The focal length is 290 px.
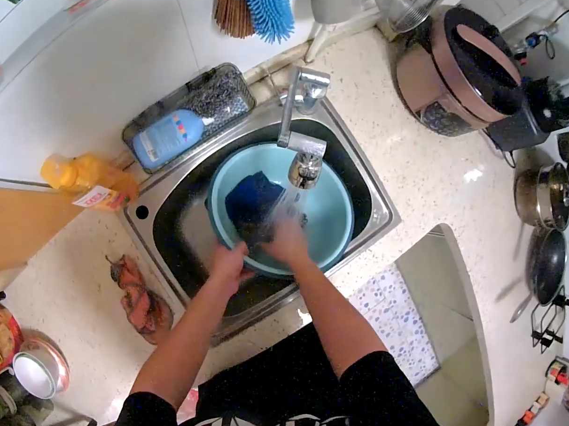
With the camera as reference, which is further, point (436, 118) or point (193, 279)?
point (193, 279)

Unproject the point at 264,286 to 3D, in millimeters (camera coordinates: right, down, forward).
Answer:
(-41, 157, 606)

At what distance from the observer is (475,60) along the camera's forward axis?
17.78 inches

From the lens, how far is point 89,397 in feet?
1.808

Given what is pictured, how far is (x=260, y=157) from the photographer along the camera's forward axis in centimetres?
75.9

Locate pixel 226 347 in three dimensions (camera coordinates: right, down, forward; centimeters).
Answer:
(-12.7, 31.3, 61.1)

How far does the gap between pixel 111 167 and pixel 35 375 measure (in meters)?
0.583

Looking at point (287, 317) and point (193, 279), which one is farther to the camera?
point (193, 279)

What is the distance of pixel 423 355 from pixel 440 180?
1.338 m

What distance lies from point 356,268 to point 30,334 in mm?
900

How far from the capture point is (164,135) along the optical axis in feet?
1.549

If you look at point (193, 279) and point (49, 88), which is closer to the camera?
point (49, 88)

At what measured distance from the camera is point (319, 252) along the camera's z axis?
28.53 inches

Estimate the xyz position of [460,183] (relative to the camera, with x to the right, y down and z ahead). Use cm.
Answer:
(50.8, -8.7, 72.0)

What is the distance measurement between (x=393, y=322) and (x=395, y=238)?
1.066 meters

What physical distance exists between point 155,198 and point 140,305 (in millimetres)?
242

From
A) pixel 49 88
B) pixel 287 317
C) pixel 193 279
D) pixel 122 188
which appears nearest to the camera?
pixel 49 88

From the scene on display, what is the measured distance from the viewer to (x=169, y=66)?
0.393 metres

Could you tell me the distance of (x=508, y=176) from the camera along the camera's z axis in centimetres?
72.6

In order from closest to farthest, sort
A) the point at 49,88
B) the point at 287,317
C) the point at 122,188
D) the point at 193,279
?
1. the point at 49,88
2. the point at 122,188
3. the point at 287,317
4. the point at 193,279

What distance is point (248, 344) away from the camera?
2.042 feet

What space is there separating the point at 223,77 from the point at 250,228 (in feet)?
1.274

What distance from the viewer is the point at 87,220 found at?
562mm
